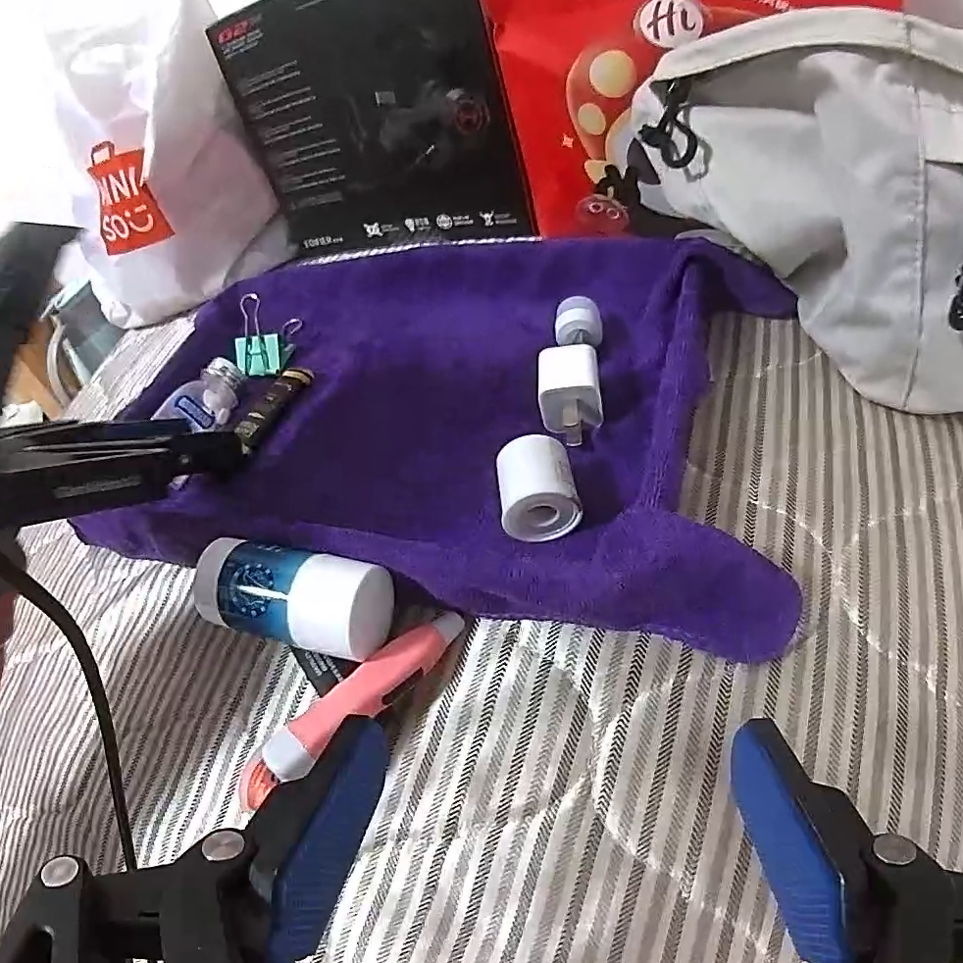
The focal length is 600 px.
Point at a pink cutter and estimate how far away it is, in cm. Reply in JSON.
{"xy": [360, 696], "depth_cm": 19.5}
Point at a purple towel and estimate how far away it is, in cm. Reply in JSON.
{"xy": [450, 413], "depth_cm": 28.3}
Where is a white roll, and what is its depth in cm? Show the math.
Location: (538, 488)
Edges: (498, 492), (574, 485)
Span in pixels = √((574 − 498)² + (492 − 485)²) = 76 px
True span ≈ 2.8 cm
Depth = focal length × true span ÷ span in pixels = 600 × 2.8 ÷ 76 = 22.1 cm
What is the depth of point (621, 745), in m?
0.193
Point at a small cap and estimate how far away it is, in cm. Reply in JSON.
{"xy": [579, 323], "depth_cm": 27.4}
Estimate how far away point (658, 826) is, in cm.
17.7
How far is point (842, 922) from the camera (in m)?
0.062
